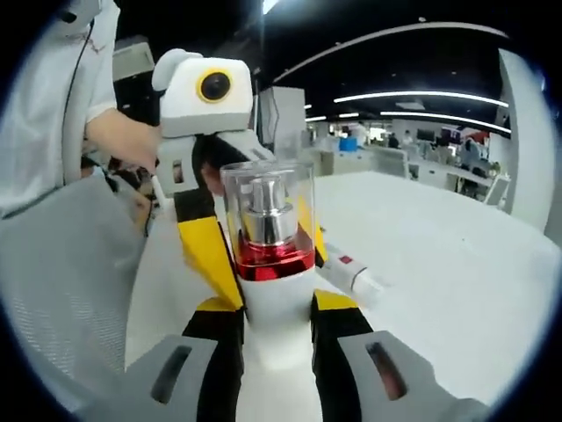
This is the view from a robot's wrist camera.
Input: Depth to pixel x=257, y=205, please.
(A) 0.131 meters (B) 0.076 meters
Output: (B) 0.076 meters
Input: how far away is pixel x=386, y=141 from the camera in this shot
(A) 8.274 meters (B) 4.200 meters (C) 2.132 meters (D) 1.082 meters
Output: (B) 4.200 meters
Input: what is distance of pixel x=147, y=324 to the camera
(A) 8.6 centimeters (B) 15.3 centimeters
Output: (B) 15.3 centimeters
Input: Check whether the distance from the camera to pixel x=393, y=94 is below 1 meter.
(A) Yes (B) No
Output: (B) No
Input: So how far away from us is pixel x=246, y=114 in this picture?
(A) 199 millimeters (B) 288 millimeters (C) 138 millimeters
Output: (C) 138 millimeters
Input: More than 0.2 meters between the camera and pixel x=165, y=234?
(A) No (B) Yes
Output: (B) Yes
